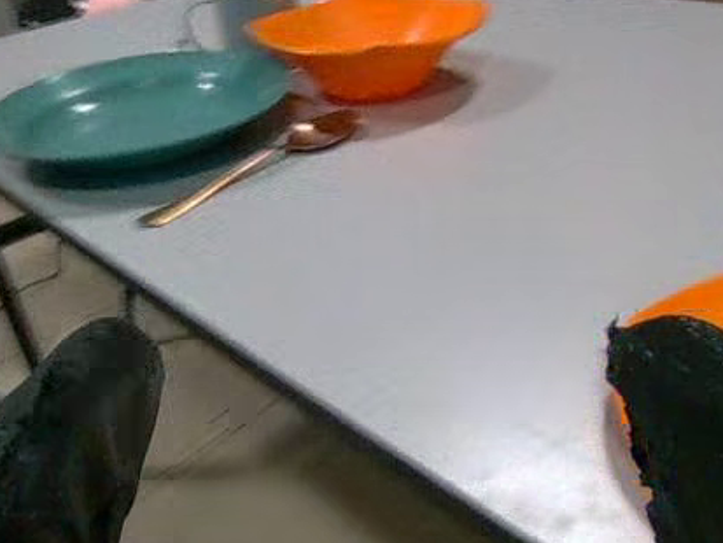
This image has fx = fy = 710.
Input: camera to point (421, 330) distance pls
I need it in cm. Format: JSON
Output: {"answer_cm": 32}
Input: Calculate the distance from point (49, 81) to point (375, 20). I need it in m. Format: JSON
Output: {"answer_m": 0.28}
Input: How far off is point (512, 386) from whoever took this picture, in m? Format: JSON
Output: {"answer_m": 0.28}
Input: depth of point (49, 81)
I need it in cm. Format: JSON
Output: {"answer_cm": 57}
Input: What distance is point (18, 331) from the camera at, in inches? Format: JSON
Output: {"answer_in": 38}
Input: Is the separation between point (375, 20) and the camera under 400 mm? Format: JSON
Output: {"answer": false}
